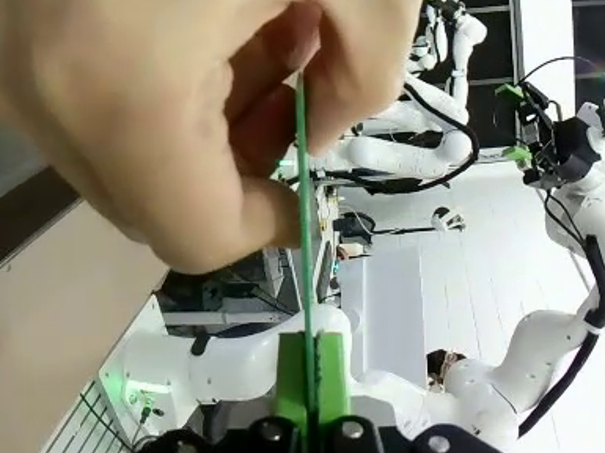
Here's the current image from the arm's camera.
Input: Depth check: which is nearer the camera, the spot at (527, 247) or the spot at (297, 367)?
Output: the spot at (297, 367)
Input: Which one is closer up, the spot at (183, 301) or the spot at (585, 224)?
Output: the spot at (585, 224)
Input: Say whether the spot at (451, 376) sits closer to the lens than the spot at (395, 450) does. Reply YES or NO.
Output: NO
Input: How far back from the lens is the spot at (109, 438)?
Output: 90.1 cm
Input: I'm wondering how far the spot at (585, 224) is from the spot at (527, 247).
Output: 418.1 cm
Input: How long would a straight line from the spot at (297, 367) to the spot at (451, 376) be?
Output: 98.0 cm
